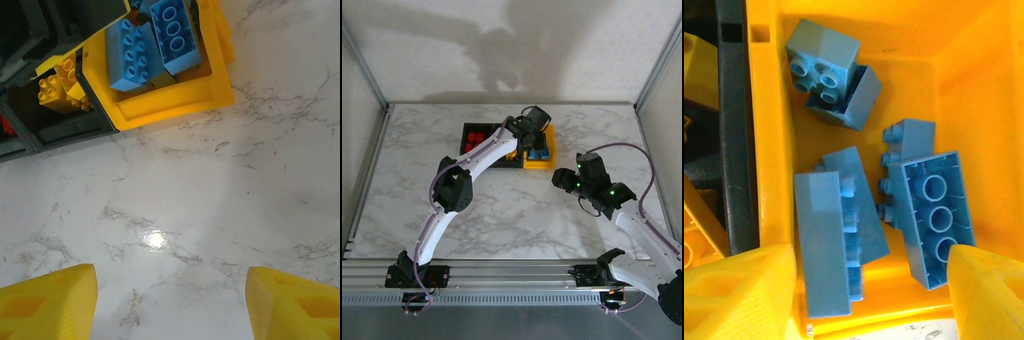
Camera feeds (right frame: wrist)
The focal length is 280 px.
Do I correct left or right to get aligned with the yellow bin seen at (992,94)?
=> My answer: right.
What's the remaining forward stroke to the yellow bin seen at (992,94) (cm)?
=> Something like 7.2 cm.
